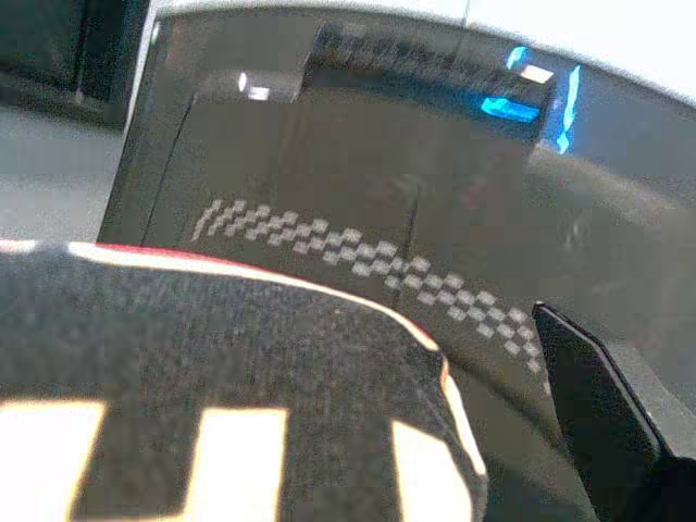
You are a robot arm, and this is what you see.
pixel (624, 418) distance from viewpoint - 2.8 inches
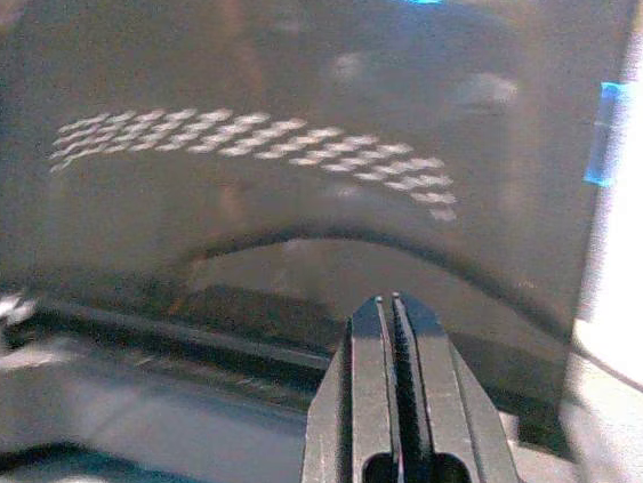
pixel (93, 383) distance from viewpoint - 11.6 inches
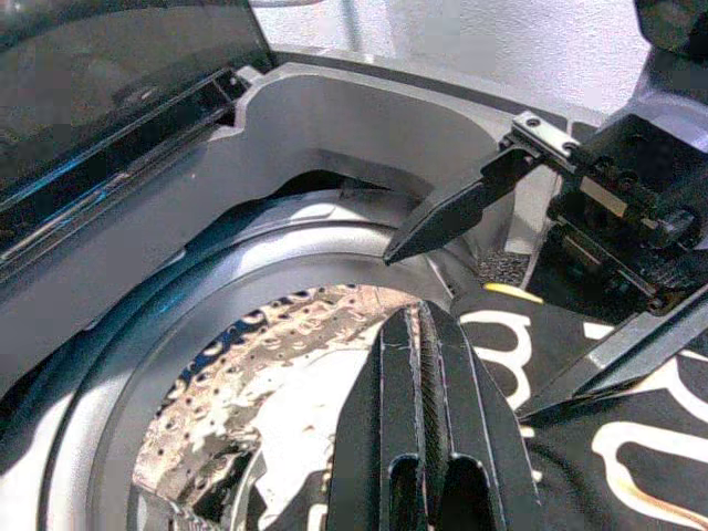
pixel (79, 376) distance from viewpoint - 14.4 inches
